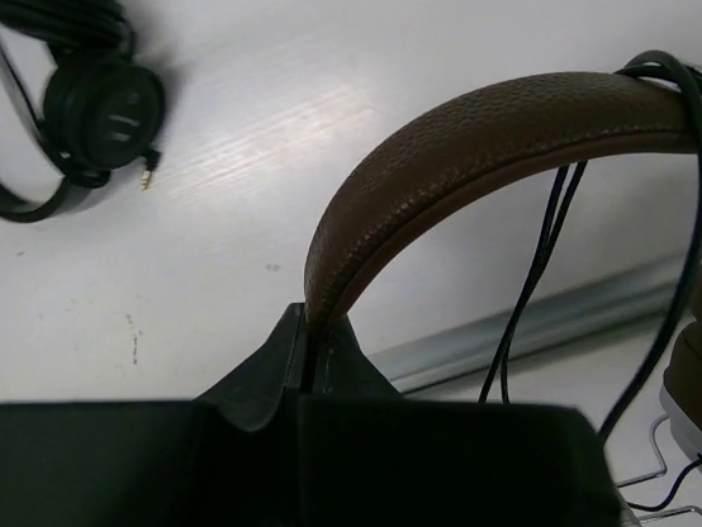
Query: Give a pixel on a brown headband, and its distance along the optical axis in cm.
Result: (479, 124), 10cm
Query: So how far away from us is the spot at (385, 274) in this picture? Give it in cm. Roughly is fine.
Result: 33cm
